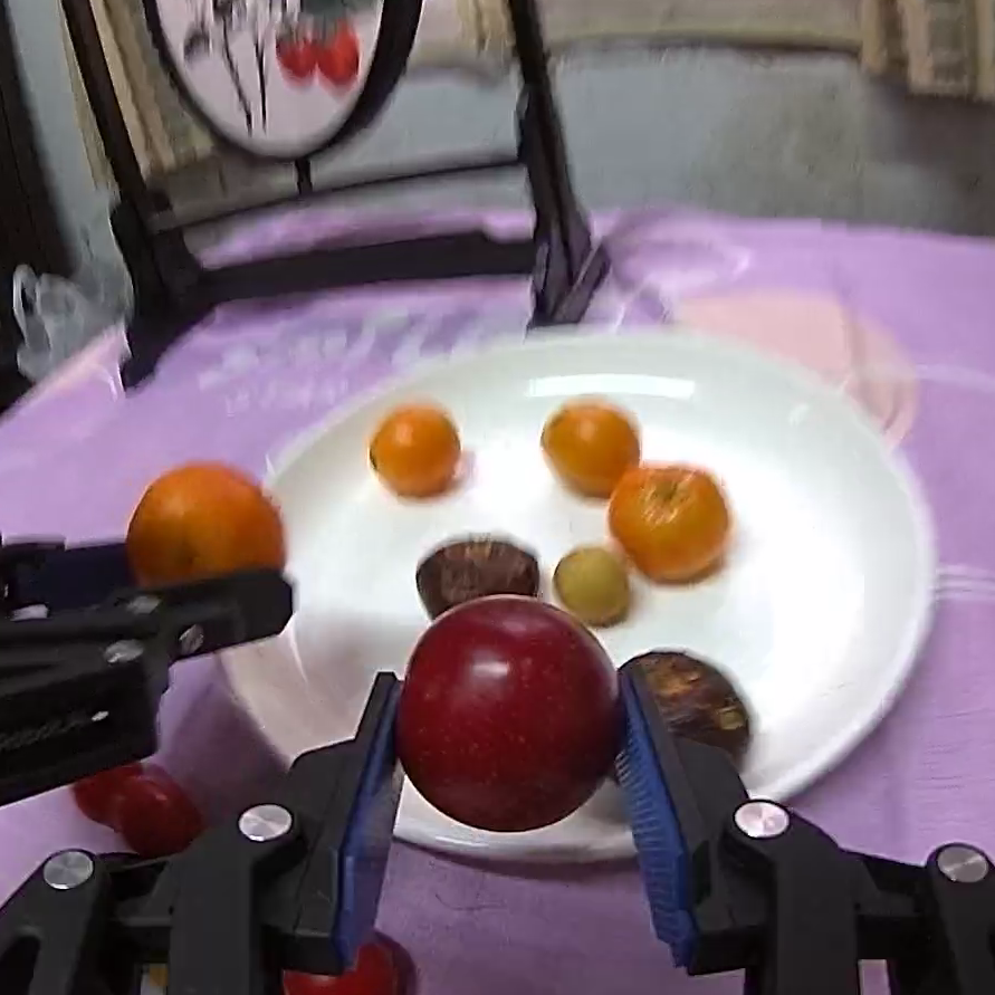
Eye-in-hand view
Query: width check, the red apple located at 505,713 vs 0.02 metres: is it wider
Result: yes
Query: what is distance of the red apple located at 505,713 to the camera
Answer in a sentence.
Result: From the lens, the red apple located at 505,713 is about 0.096 metres away.
